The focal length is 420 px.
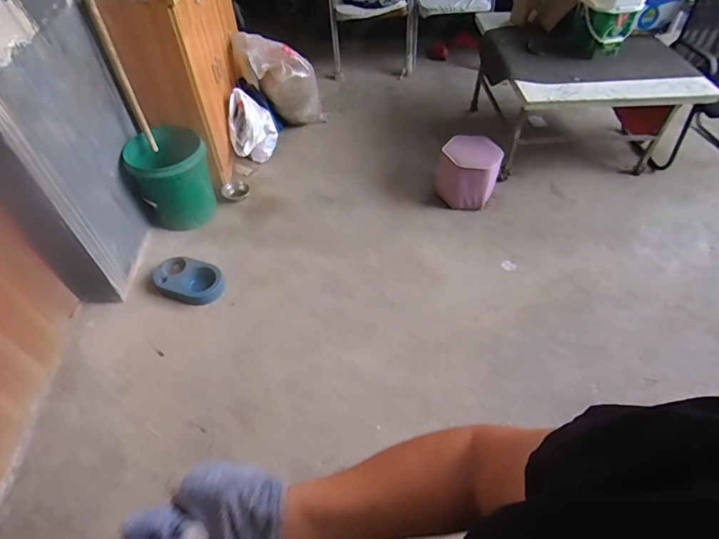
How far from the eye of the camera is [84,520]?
1.206 meters

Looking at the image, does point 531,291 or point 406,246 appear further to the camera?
point 406,246

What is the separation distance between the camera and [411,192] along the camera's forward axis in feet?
6.737

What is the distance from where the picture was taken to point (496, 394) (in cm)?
134.1

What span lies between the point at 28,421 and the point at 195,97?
140.4cm

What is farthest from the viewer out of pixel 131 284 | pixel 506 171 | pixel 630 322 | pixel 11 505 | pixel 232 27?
pixel 232 27

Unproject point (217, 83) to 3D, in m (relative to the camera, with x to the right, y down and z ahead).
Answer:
(-0.708, -0.928, 2.108)

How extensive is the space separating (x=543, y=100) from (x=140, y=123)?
1.698 meters

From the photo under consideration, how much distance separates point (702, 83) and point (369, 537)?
1789 millimetres

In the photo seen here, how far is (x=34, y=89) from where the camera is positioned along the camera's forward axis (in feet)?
4.362

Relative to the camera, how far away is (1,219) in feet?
4.451

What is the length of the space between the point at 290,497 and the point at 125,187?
1.790 m

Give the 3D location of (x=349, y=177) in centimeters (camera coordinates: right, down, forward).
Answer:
(-4.8, -45.9, 212.0)

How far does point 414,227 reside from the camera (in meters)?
1.893

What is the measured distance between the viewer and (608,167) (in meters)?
1.874

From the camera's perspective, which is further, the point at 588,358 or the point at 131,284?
the point at 131,284

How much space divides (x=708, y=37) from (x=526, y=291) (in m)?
1.593

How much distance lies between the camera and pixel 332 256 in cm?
184.4

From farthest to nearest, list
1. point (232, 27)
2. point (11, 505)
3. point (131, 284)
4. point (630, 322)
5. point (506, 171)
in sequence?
1. point (232, 27)
2. point (506, 171)
3. point (131, 284)
4. point (630, 322)
5. point (11, 505)

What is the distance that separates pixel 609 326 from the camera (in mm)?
1484

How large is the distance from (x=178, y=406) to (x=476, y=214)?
4.700 feet

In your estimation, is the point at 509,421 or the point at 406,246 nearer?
the point at 509,421

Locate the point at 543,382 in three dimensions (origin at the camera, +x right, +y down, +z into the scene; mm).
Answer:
(604, 372, 1394)
